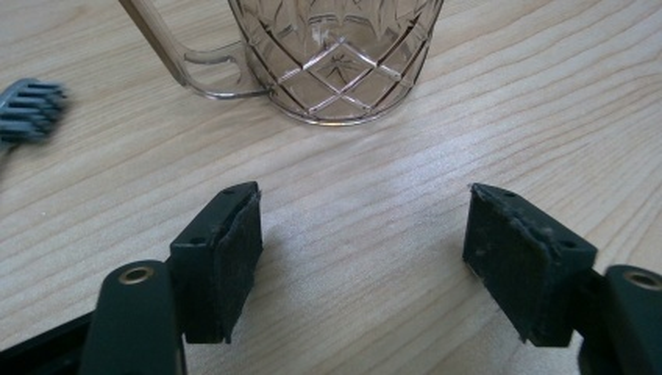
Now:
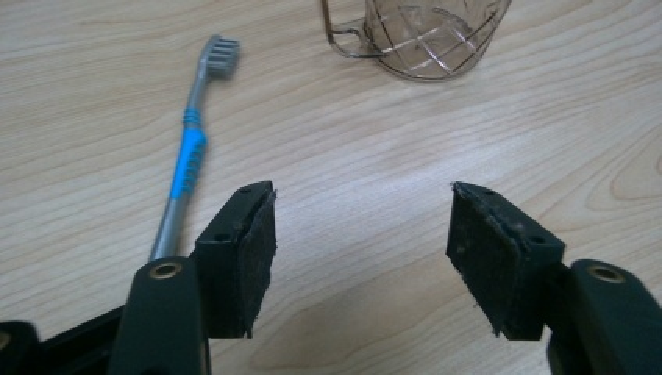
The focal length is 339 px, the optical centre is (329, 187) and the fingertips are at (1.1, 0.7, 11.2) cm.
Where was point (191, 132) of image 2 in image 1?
out of view
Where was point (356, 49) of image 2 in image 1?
[231, 86]
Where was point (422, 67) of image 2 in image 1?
[325, 106]
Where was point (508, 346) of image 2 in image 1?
out of view
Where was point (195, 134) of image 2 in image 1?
out of view
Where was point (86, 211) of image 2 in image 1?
out of view
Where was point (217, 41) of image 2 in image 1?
[25, 88]
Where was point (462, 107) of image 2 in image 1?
[393, 160]
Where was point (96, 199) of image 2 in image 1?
out of view
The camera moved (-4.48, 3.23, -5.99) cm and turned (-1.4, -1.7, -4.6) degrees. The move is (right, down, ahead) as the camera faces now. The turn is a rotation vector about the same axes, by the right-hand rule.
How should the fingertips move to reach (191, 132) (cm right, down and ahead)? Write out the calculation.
Same point in image 1: out of view, so can't triangulate
Estimated depth ≈ 15.8 cm
Right of the camera = (x - centre x) * depth / focal length = (191 - 329) * 15.8 / 339 = -6.4 cm
Down from the camera = (y - centre y) * depth / focal length = (132 - 187) * 15.8 / 339 = -2.6 cm
From the fingertips = (right, down, depth) - fingertips = (-6.4, -2.6, 15.8) - (1.1, 0.7, 11.2) = (-7.5, -3.3, 4.6) cm
Would the fingertips close on that exact spot? no
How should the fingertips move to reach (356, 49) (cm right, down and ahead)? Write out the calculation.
Same point in image 1: (231, 86)
Lens distortion: small
With the camera's turn undone = (231, 86) rotated by (1.4, 1.7, 4.6) degrees = (250, 71)
Shift in x = 250 - 356 = -106 px
Pixels from centre = 250 - 329 = -79 px
Depth = (focal length * move right - pixels from centre * move ahead) / shift = (339 * (-4.48) - (-79) * (-5.99)) / (-106) = (-1518.72 - 473.21) / (-106) = -1991.93 / (-106) = 18.8 cm
Right of the camera = (x - centre x) * depth / focal length = (356 - 329) * 18.8 / 339 = 1.5 cm
Down from the camera = (y - centre y) * depth / focal length = (49 - 187) * 18.8 / 339 = -7.7 cm
From the fingertips = (right, down, depth) - fingertips = (1.5, -7.7, 18.8) - (1.1, 0.7, 11.2) = (0.4, -8.4, 7.6) cm
Would the fingertips close on that exact spot? no
